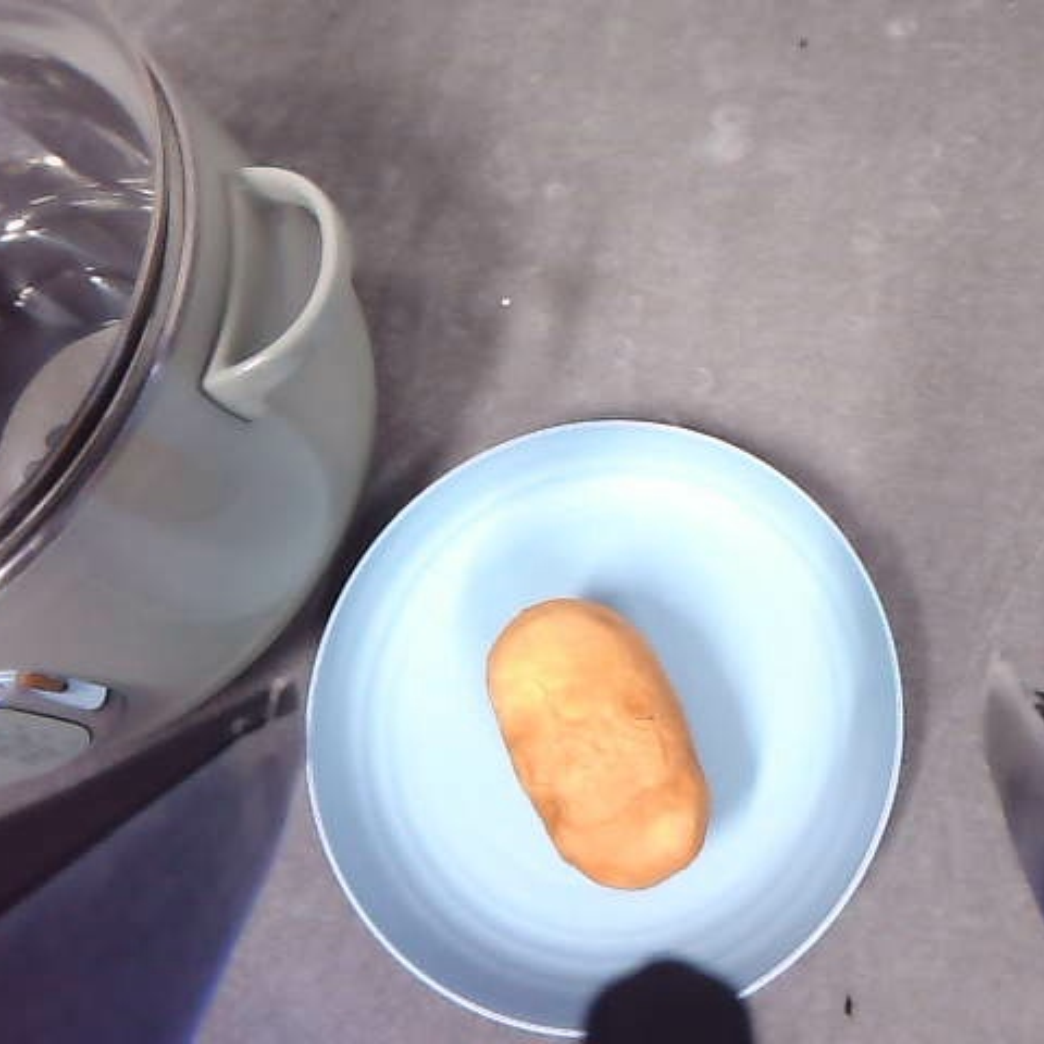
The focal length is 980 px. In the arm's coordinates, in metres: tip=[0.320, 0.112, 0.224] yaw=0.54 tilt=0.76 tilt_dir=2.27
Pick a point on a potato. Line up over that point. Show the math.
Potato: at (583, 701)
Going straight down, the gripper lands at: (742, 829)
Error right in the image ~ -0.043 m
Error up in the image ~ 0.032 m
Image right, in the arm's axes = (cos(yaw), sin(yaw)) = (cos(0.54), sin(0.54)) = (0.858, 0.514)
Image up, in the arm's axes = (-sin(yaw), cos(yaw)) = (-0.514, 0.858)
Move = error right * image right + error up * image up = -0.043 * (0.858, 0.514) + 0.032 * (-0.514, 0.858) = (-0.053, 0.005) m
Target = tip + move = (0.320, 0.112) + (-0.053, 0.005) = (0.267, 0.117) m
Distance to move = sqrt((-0.053)**2 + 0.005**2) = 0.053 m
Lined up already (within 0.02 m)? 0.053 >= 0.02, so no
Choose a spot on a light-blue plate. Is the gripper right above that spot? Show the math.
Light-blue plate: at (662, 523)
Going straight down, the gripper lands at: (742, 829)
Error right in the image ~ -0.026 m
Error up in the image ~ 0.106 m
Image right, in the arm's axes = (cos(yaw), sin(yaw)) = (cos(0.54), sin(0.54)) = (0.858, 0.514)
Image up, in the arm's axes = (-sin(yaw), cos(yaw)) = (-0.514, 0.858)
Move = error right * image right + error up * image up = -0.026 * (0.858, 0.514) + 0.106 * (-0.514, 0.858) = (-0.077, 0.078) m
Target = tip + move = (0.320, 0.112) + (-0.077, 0.078) = (0.243, 0.190) m
Distance to move = sqrt((-0.077)**2 + 0.078**2) = 0.110 m
Lined up (within 0.02 m)? 0.110 >= 0.02, so no
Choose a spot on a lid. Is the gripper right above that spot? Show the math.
Lid: at (48, 107)
Going straight down, the gripper lands at: (742, 829)
Error right in the image ~ -0.219 m
Error up in the image ~ 0.224 m
Image right, in the arm's axes = (cos(yaw), sin(yaw)) = (cos(0.54), sin(0.54)) = (0.858, 0.514)
Image up, in the arm's axes = (-sin(yaw), cos(yaw)) = (-0.514, 0.858)
Move = error right * image right + error up * image up = -0.219 * (0.858, 0.514) + 0.224 * (-0.514, 0.858) = (-0.303, 0.080) m
Target = tip + move = (0.320, 0.112) + (-0.303, 0.080) = (0.017, 0.192) m
Distance to move = sqrt((-0.303)**2 + 0.080**2) = 0.313 m
Lined up (within 0.02 m)? 0.313 >= 0.02, so no
